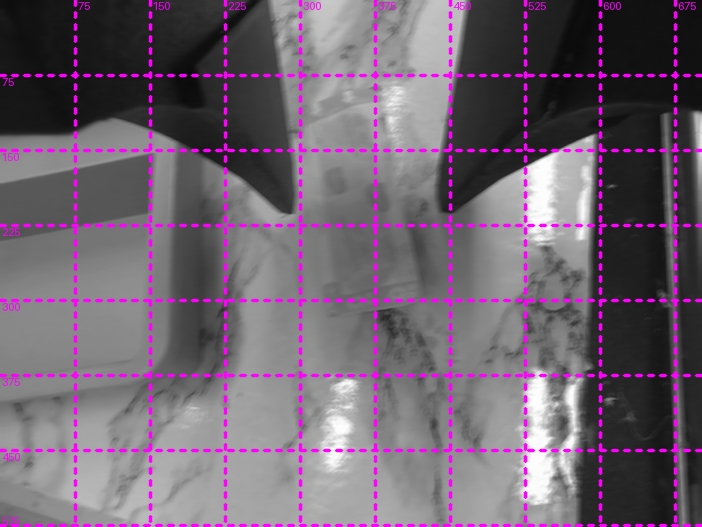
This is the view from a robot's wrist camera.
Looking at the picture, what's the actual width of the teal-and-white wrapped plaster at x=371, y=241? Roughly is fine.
I'd put it at 3 centimetres.
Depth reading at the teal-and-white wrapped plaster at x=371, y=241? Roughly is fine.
The teal-and-white wrapped plaster at x=371, y=241 sits about 15 centimetres away.
